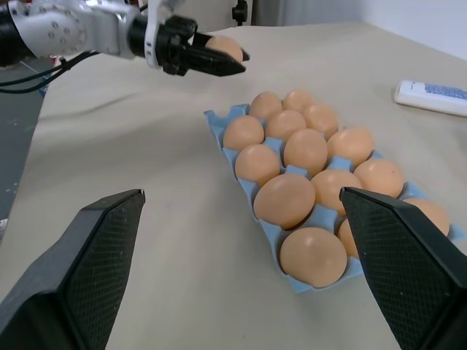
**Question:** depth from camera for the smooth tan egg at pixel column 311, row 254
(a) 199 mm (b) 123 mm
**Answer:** a

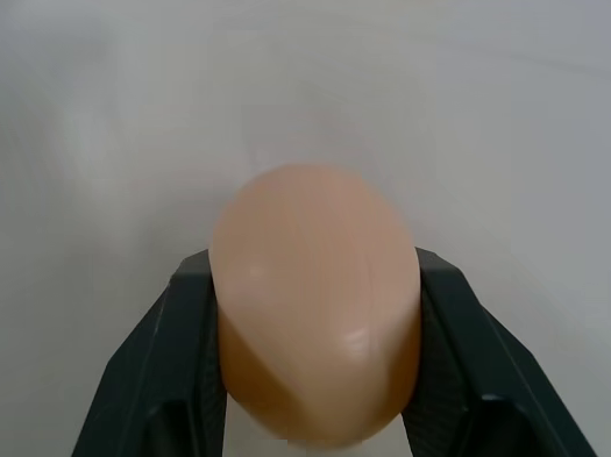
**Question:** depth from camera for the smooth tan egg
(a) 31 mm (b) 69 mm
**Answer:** b

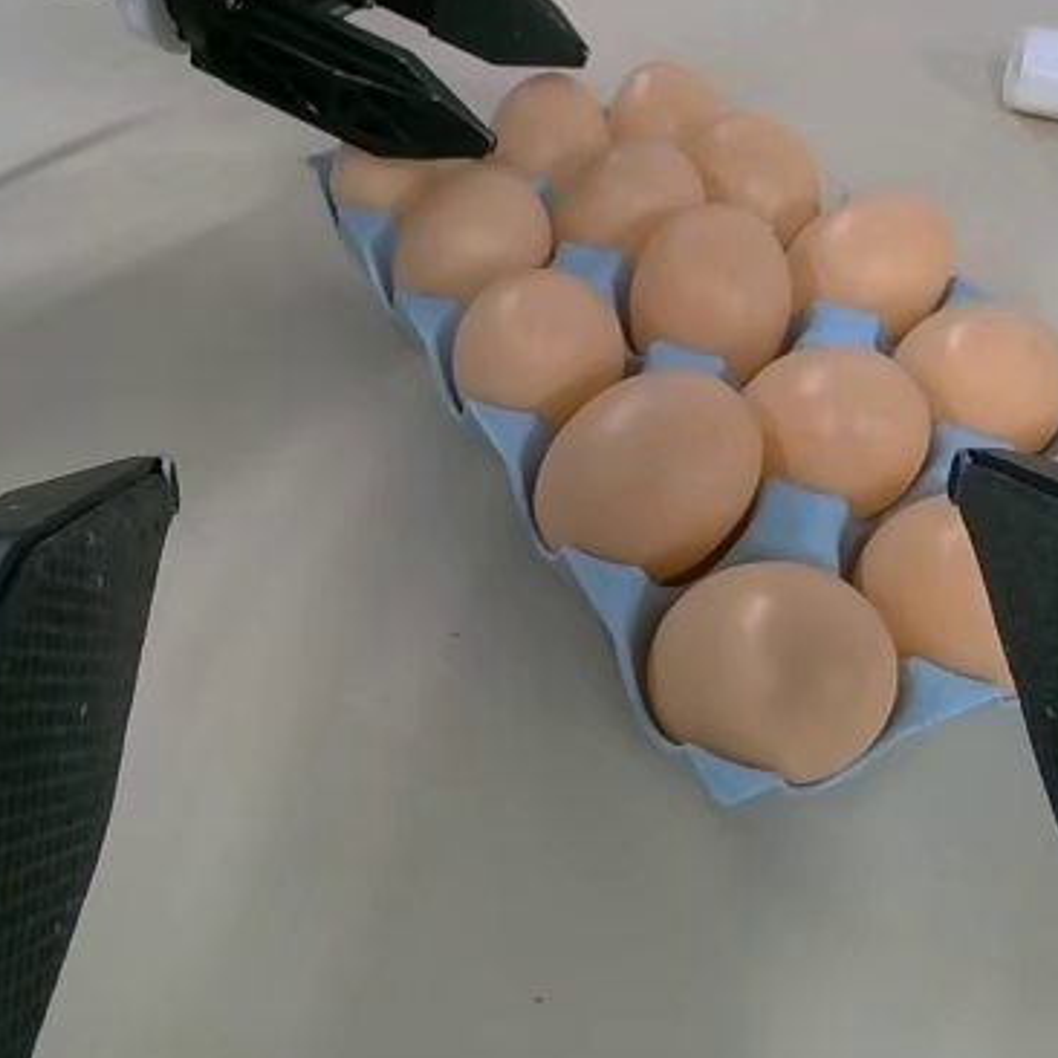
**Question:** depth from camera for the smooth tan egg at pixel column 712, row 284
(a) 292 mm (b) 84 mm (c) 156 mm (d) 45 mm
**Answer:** a

